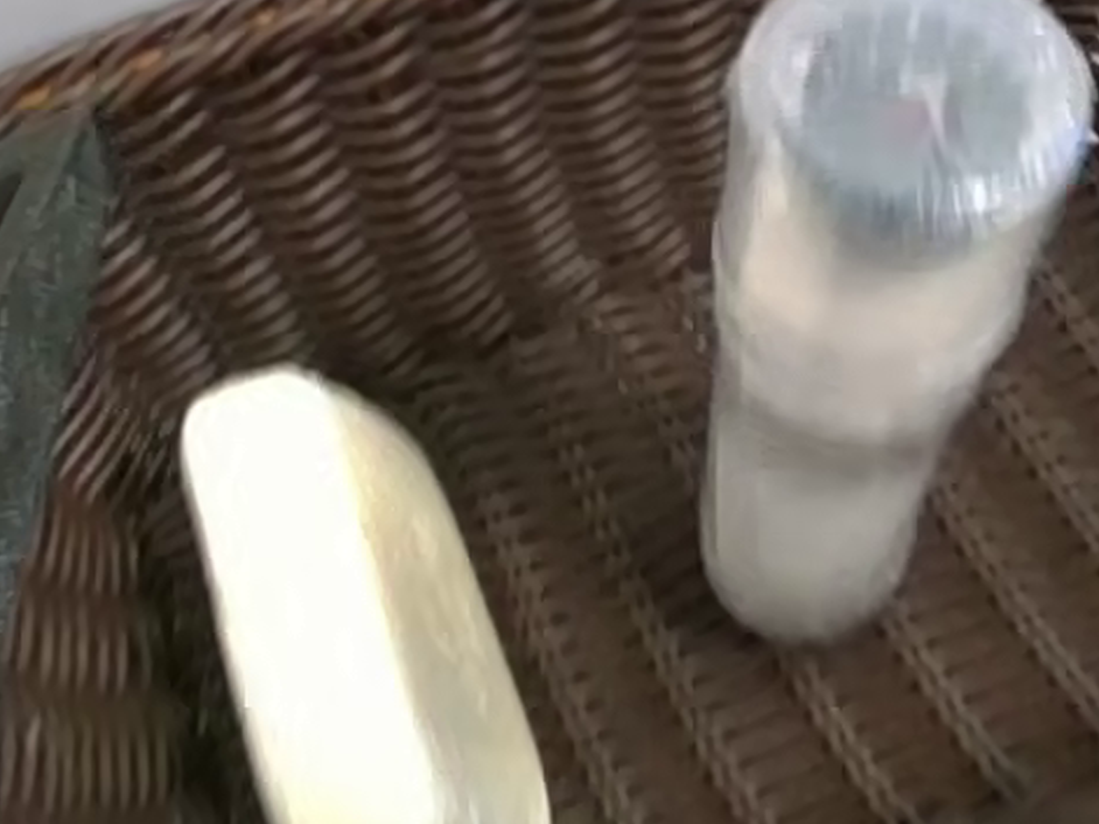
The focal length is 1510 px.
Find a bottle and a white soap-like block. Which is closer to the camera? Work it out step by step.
Bottle: pixel (911, 78), depth ≈ 16.7 cm
White soap-like block: pixel (362, 650), depth ≈ 23.3 cm
Depths: 16.7 < 23.3
Closer to the camera: bottle
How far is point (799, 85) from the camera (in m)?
0.167
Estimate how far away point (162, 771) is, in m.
0.276
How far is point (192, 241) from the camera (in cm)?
28.7
